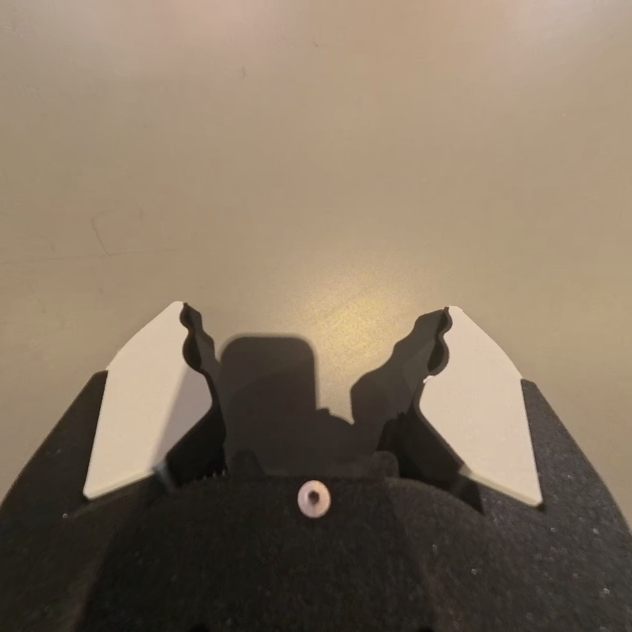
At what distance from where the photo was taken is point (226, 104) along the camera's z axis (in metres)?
0.151

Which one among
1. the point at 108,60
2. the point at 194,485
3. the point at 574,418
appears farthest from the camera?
the point at 108,60

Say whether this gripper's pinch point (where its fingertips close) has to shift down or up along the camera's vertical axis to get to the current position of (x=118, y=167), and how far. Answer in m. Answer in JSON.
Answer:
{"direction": "up", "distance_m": 0.072}

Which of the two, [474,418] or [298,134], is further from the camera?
[298,134]

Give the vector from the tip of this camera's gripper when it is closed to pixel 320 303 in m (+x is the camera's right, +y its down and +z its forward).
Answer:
(0.002, 0.003, -0.007)

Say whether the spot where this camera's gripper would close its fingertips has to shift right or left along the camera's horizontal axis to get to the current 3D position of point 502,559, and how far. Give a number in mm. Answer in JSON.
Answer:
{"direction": "right", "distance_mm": 30}

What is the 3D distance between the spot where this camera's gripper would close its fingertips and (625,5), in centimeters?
26.0

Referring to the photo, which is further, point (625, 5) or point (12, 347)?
point (625, 5)

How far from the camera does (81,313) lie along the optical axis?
0.135 m

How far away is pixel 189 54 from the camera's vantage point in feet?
0.509

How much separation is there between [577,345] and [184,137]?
236 mm

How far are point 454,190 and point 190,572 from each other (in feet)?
0.583

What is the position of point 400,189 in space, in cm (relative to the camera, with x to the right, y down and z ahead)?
(4.6, -6.9, 14.5)

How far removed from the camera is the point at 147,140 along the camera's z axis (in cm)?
14.8

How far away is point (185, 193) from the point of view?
0.144m

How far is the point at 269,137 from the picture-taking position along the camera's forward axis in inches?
5.86

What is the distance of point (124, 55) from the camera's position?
155mm

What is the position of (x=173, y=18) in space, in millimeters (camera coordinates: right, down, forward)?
(-85, -178, 158)

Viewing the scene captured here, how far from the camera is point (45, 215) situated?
0.465 feet

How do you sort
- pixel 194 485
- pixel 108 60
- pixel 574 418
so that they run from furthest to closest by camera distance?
pixel 108 60 > pixel 574 418 > pixel 194 485

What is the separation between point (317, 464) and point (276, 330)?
68 mm

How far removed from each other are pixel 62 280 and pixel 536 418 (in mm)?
205

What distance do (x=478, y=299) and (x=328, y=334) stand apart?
0.080 m

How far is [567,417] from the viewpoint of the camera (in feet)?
0.425

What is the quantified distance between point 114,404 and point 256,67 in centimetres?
18.9

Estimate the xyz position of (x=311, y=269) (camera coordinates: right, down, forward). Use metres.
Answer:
(-0.002, -0.025, 0.139)

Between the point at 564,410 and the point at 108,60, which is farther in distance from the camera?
the point at 108,60
